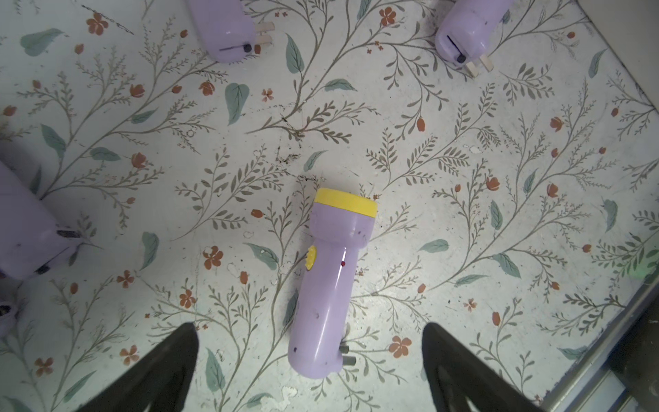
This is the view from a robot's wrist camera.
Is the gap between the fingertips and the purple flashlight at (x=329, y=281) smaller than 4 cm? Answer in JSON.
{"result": false}

